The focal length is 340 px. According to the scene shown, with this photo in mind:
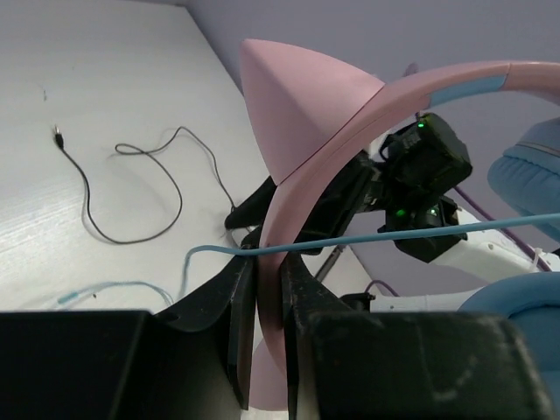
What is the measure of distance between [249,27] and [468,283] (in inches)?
31.27

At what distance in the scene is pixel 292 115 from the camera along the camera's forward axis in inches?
4.34

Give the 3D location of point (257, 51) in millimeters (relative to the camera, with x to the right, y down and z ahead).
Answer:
(-8, -56, 116)

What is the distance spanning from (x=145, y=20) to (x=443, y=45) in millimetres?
596

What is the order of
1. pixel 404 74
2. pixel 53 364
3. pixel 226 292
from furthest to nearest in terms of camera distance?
pixel 404 74 → pixel 226 292 → pixel 53 364

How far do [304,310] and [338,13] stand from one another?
29.96 inches

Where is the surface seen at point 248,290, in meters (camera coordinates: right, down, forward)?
(-0.011, 0.023, 0.107)

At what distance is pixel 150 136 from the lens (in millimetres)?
595

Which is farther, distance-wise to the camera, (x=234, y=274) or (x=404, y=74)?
(x=404, y=74)

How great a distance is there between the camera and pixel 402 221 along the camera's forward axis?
0.37 metres

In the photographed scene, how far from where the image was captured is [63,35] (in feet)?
1.80

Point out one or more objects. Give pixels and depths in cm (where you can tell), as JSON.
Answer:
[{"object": "headband", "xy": [337, 147], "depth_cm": 10.6}, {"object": "loose thin black cable", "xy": [181, 203]}]

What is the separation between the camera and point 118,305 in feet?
1.46

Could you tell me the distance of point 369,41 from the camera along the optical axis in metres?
0.69

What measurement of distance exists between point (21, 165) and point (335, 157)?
473 mm

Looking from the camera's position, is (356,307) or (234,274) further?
(356,307)

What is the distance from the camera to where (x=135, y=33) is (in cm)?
66.7

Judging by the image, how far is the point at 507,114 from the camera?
1.986 feet
